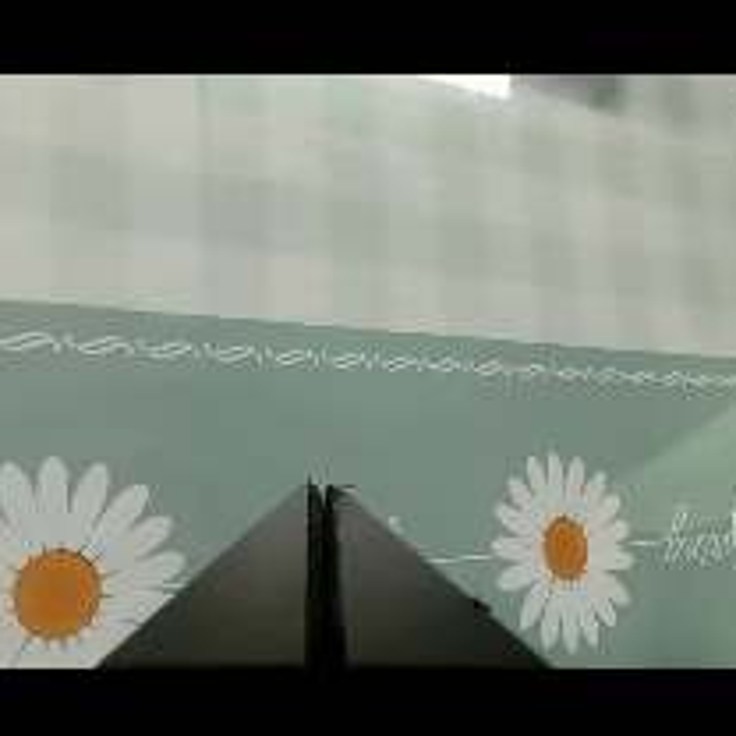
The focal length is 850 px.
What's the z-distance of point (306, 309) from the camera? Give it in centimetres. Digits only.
46.1
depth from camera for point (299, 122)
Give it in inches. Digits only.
19.0
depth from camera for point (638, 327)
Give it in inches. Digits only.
23.9
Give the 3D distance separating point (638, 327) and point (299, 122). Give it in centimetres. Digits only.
28.4
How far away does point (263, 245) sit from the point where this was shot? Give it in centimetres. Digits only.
45.4
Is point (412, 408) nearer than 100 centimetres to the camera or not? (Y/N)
Y
